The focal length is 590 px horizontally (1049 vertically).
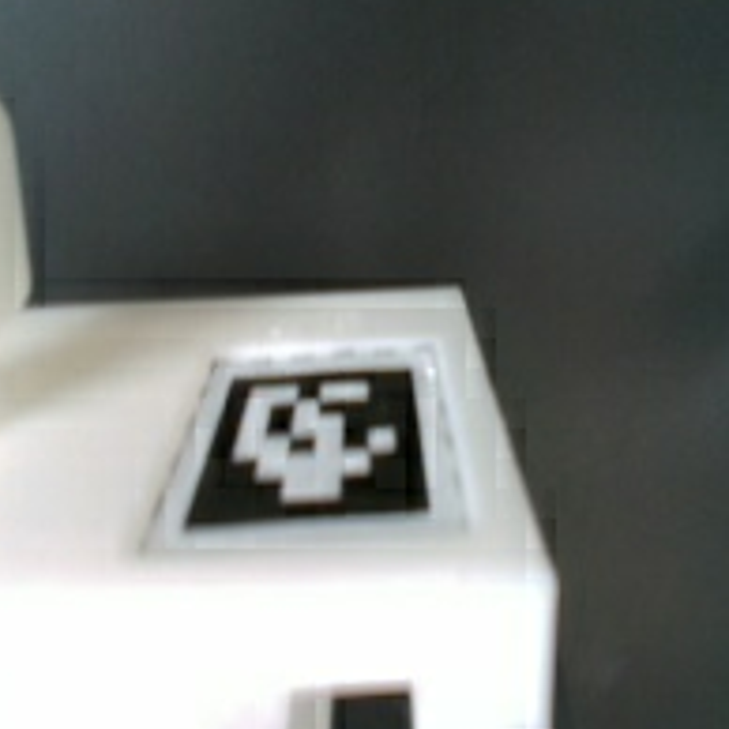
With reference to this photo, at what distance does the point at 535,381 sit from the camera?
14.2 cm

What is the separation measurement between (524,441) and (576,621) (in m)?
0.035

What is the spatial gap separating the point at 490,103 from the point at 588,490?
2.43 inches

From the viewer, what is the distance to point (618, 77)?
0.417ft

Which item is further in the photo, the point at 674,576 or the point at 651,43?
the point at 674,576

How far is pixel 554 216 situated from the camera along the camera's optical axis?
0.438 feet

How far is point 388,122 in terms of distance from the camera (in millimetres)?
128

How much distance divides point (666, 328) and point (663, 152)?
0.080 ft

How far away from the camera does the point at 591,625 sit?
158mm

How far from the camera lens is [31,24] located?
0.123 metres

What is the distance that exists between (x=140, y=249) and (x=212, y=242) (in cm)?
1.6

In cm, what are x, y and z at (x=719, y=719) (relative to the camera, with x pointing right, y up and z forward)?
(10.1, -5.7, 16.6)

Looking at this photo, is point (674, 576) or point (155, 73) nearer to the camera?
point (155, 73)

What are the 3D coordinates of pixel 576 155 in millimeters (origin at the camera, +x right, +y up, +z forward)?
(47, 26, 131)

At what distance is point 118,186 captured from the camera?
0.428ft

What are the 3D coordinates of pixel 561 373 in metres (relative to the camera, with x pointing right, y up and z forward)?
(0.048, -0.001, 0.142)

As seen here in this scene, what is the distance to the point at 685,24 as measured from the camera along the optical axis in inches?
4.91

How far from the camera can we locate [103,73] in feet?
0.411

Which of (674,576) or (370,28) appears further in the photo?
(674,576)

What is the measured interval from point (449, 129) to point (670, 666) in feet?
0.346
